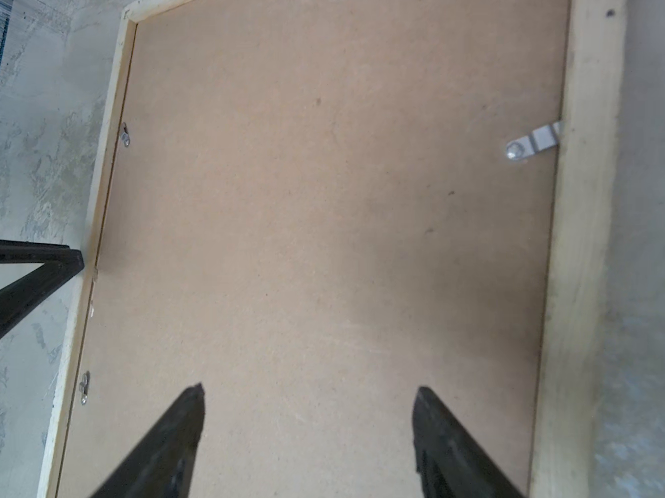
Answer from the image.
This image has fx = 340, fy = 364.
- How much more must the gripper move forward for its fingers to be level with the backing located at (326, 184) in mm? Answer in a sentence.
- The gripper's remaining advance to be level with the backing is 112 mm.
- How much do the fingers need to go left or right to get in line with the backing in mm? Answer in a sentence.
- The TCP must translate sideways to align with the backing, by 12 mm right.
